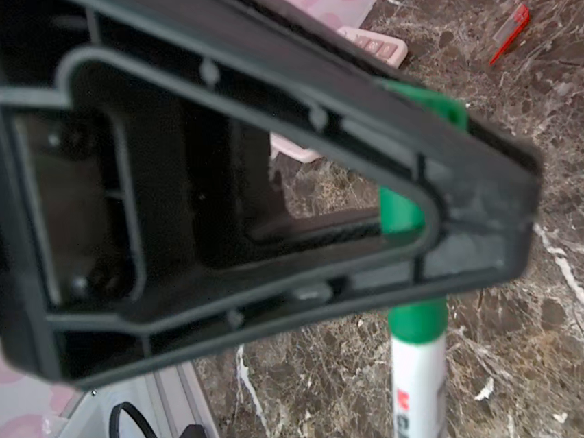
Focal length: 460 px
Q: Is point 397,131 nearer the camera than point 139,144 is? Yes or no?
A: Yes
Q: Find which of point 24,328 and point 182,19 lies farther from the camera.
A: Point 24,328
Q: Is the white barrel at 413,409 more distant from the camera than 4 centimeters? Yes or no?
A: Yes
Q: What's the distance to point 378,293 from the camera position?
A: 6.9 centimeters
Q: For this image, determine the depth of point 116,177.
A: 8.6 centimeters
Q: What's the depth to point 398,324?
A: 8.7 centimeters
Q: Point 139,144 from the white barrel at 413,409, distance?
A: 6.5 centimeters
